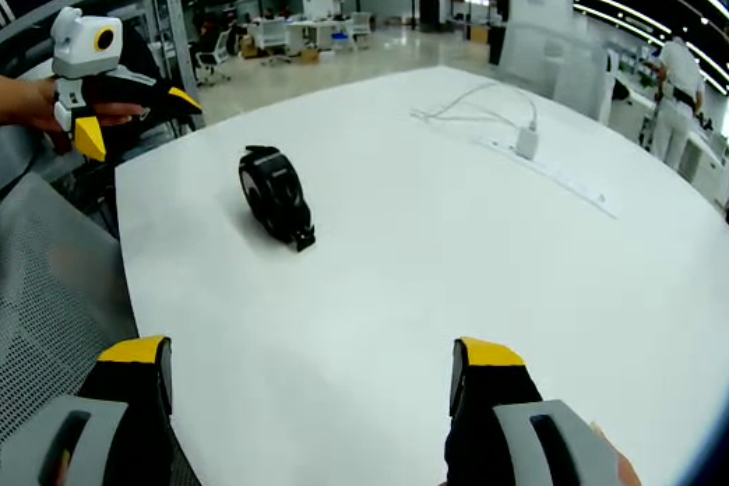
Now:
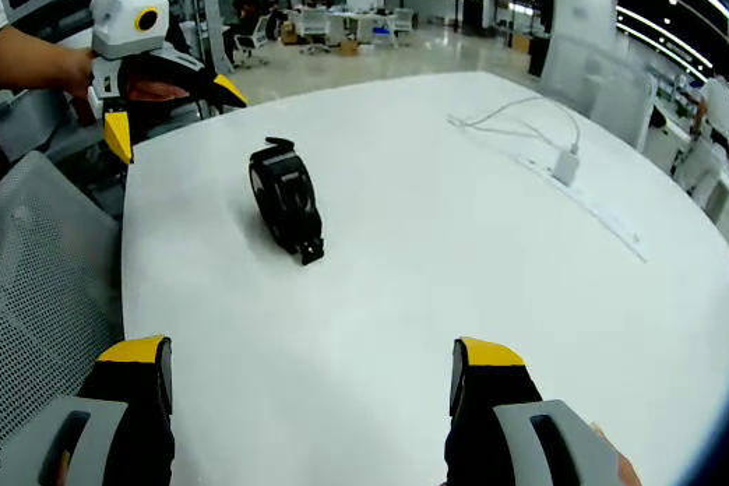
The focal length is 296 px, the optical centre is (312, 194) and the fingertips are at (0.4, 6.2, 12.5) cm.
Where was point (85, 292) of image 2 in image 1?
[92, 306]
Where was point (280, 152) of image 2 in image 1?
[266, 154]
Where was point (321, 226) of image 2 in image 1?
[311, 217]
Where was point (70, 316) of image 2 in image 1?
[80, 331]
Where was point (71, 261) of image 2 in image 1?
[75, 277]
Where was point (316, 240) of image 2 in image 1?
[307, 228]
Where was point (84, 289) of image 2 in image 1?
[91, 303]
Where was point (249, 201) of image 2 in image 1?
[240, 201]
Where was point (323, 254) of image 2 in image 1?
[315, 241]
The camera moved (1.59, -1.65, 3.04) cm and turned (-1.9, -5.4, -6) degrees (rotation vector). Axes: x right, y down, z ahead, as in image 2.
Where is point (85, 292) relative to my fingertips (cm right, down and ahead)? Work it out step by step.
In image 1: (92, 306)
Lens distortion: too large to triangulate
Depth by eye ≈ 21.9 cm
Right of the camera ≈ -22.5 cm
Down from the camera ≈ 9.8 cm
From the fingertips = (right, down, depth) − fingertips = (-22.5, 9.8, 21.9) − (0.4, 6.2, 12.5) = (-22.9, 3.6, 9.4) cm
Is that point where the fingertips would close? no
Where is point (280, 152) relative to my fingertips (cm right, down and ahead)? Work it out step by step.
In image 1: (266, 154)
Lens distortion: small
Corrected for the turn = (266, 154) rotated by (1.9, 5.4, 6) degrees = (299, 141)
Shift in x = 299 − 280 = 19 px
Pixels from centre = 299 − 312 = -13 px
Depth = (focal length × move right − pixels from centre × move ahead) ÷ shift = (296 × 1.59 − (-13) × 3.04) ÷ 19 = (470.64 − (-39.52)) ÷ 19 = 510.16 ÷ 19 = 26.9 cm
Right of the camera = (x − centre x) × depth ÷ focal length = (280 − 312) × 26.9 ÷ 296 = -2.9 cm
Down from the camera = (y − centre y) × depth ÷ focal length = (152 − 194) × 26.9 ÷ 296 = -3.8 cm
From the fingertips = (right, down, depth) − fingertips = (-2.9, -3.8, 26.9) − (0.4, 6.2, 12.5) = (-3.3, -10.0, 14.4) cm
Is that point where the fingertips would close? no
